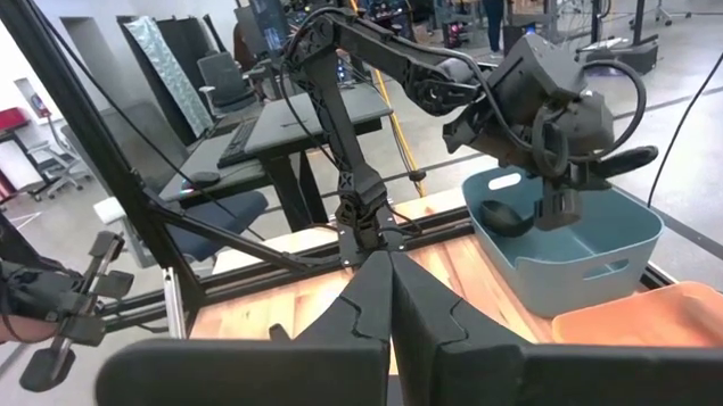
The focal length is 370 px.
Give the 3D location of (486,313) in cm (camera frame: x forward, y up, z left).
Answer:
(54.7, -16.4, -18.6)

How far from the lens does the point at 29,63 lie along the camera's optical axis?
1.624 feet

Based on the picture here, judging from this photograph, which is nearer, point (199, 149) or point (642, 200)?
point (199, 149)

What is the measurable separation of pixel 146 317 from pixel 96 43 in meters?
5.26

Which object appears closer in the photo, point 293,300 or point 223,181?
point 293,300

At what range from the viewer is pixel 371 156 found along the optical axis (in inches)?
137.30

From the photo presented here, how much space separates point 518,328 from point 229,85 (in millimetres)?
4721

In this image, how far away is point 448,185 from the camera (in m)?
2.66

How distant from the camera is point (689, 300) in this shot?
1.438 feet

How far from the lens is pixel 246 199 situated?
1.69 m

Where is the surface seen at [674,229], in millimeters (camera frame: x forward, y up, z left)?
(1756, -125, -1496)

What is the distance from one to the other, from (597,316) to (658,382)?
0.49 meters

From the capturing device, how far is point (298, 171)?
4.060 ft

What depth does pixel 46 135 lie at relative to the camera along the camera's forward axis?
463.3 cm

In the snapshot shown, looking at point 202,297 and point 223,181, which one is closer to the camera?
point 202,297

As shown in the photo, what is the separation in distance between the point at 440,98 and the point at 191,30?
537.1 cm

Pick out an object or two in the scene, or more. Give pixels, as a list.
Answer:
- teal bin [567, 255]

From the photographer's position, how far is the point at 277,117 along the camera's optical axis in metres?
1.31
